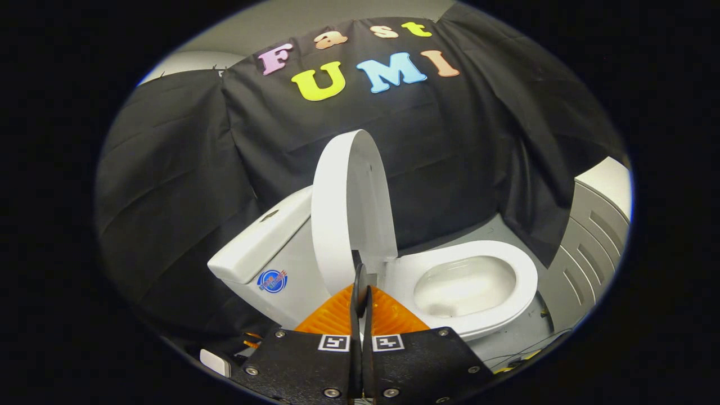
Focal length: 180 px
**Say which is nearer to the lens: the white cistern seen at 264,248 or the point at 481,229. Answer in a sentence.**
That's the white cistern seen at 264,248.

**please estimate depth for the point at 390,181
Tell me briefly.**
About 1008 mm.

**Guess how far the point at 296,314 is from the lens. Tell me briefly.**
Somewhere near 230 mm.

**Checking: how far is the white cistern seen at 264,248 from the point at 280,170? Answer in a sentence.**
The distance is about 860 mm.

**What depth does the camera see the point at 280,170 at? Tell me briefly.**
Maybe 951 mm.

